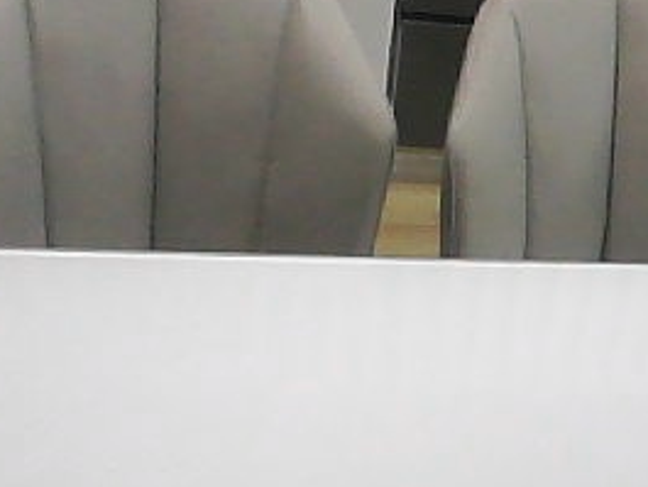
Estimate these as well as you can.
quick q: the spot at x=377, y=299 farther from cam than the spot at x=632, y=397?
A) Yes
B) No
A) Yes

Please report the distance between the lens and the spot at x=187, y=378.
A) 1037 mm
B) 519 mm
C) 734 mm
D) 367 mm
C) 734 mm

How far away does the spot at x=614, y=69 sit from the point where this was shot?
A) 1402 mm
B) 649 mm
A) 1402 mm

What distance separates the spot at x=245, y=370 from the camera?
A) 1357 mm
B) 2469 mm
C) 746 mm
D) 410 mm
C) 746 mm

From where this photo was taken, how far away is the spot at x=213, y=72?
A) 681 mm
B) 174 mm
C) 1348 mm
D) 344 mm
C) 1348 mm

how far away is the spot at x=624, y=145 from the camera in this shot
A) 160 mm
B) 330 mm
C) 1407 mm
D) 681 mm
C) 1407 mm

